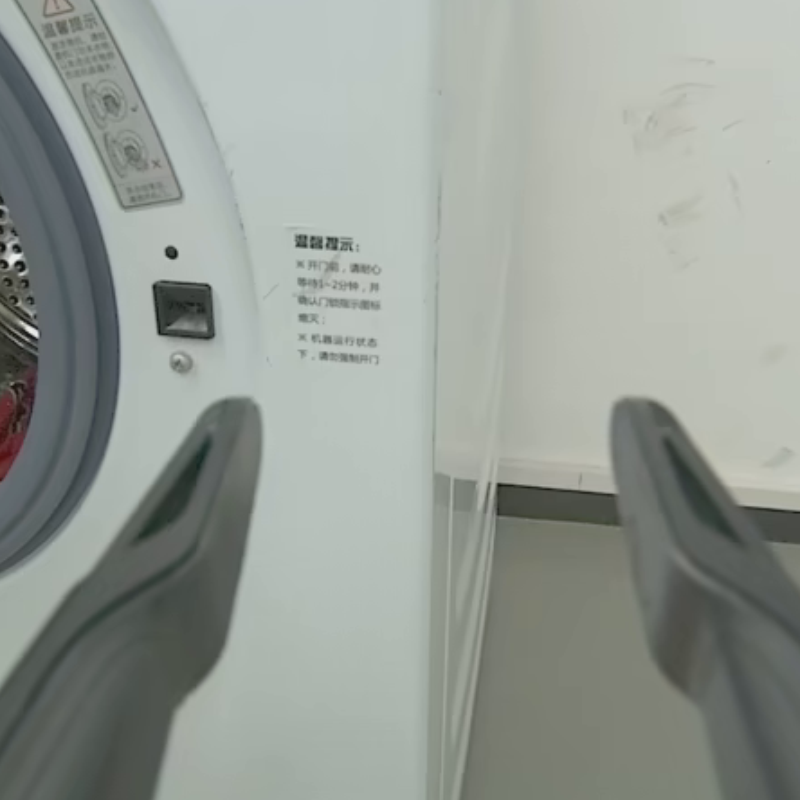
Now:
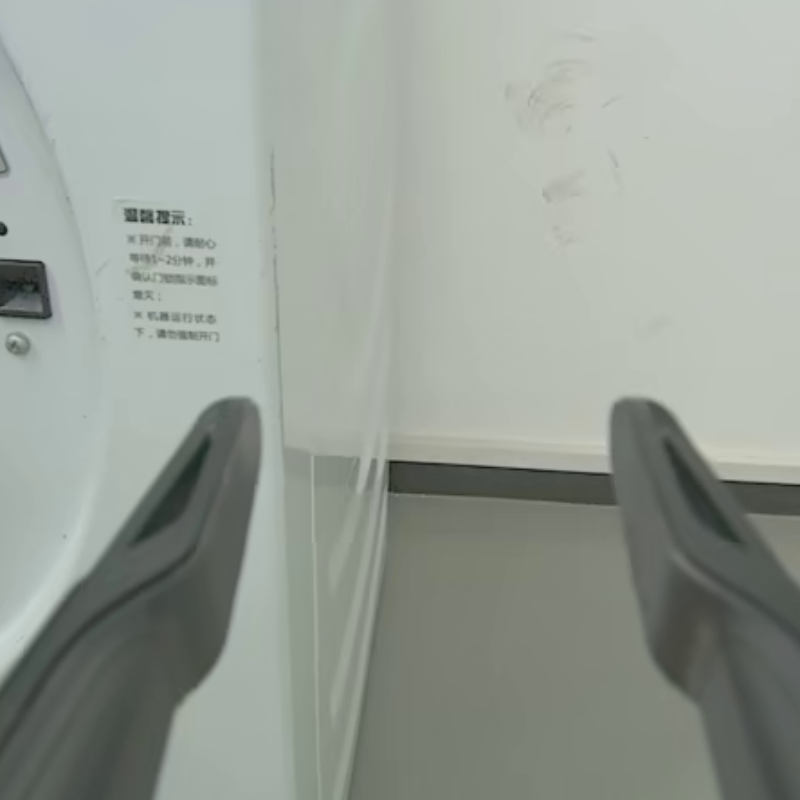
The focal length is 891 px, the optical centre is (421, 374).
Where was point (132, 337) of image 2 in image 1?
[295, 359]
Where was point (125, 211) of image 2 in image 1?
[296, 237]
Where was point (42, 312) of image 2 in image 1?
[206, 332]
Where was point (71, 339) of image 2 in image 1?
[232, 359]
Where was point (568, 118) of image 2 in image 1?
[688, 141]
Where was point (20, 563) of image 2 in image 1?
hidden
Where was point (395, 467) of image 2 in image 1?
[503, 490]
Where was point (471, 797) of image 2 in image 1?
out of view
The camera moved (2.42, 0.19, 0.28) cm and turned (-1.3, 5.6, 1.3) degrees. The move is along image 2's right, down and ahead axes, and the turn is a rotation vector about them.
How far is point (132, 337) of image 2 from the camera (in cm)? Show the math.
Same point in image 1: (295, 359)
Lens distortion: small
With the camera's turn undone = (295, 359) rotated by (1.3, -5.6, -1.3) degrees = (204, 342)
Parallax in x = 204 - 132 = 72 px
Pixels from centre = 204 - 421 = -217 px
Depth = (focal length * move right - pixels from centre * move ahead) / parallax = (891 * 2.42 - (-217) * 0.28) / 72 = (2156.22 - (-60.76)) / 72 = 2216.98 / 72 = 30.8 cm
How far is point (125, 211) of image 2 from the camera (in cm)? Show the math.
Same point in image 1: (296, 237)
Lens distortion: small
With the camera's turn undone = (296, 237) rotated by (1.3, -5.6, -1.3) degrees = (202, 217)
Parallax in x = 202 - 125 = 77 px
Pixels from centre = 202 - 421 = -219 px
Depth = (focal length * move right - pixels from centre * move ahead) / parallax = (891 * 2.42 - (-219) * 0.28) / 77 = (2156.22 - (-61.32)) / 77 = 2217.54 / 77 = 28.8 cm
